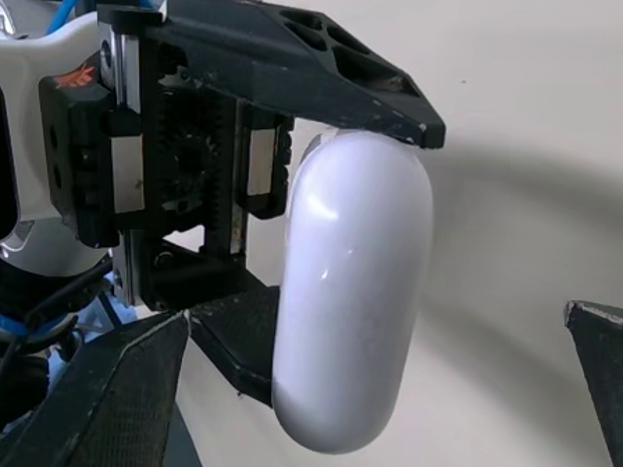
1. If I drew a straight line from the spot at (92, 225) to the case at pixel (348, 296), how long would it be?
Close to 8.1 centimetres.
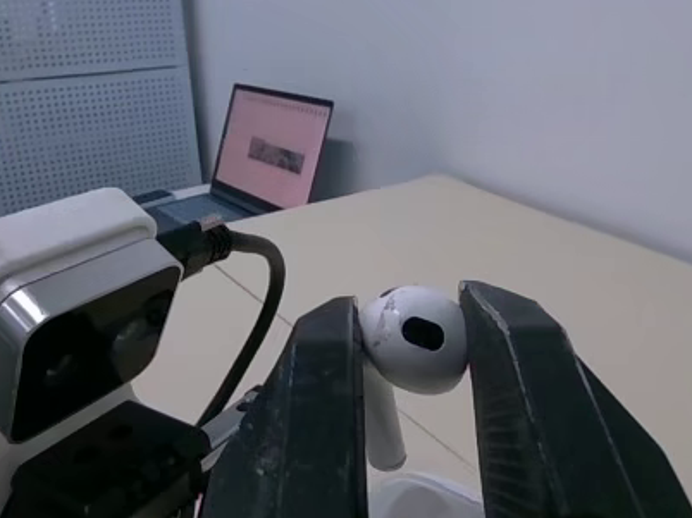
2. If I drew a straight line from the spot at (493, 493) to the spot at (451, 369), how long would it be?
Close to 2.1 centimetres.
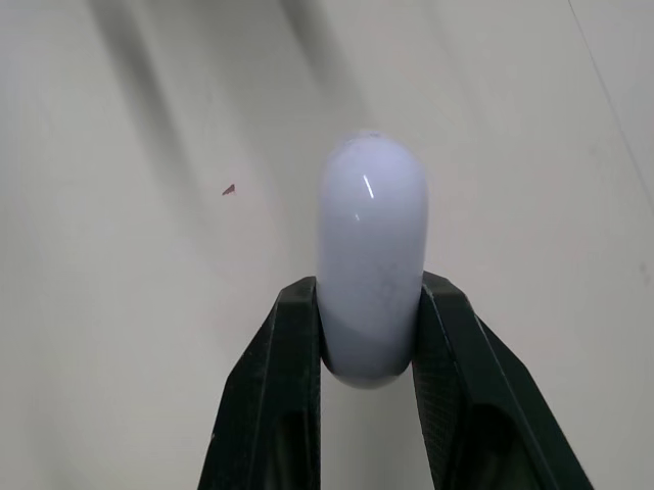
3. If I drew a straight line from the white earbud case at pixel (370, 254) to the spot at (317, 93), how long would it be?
Close to 14.7 centimetres.
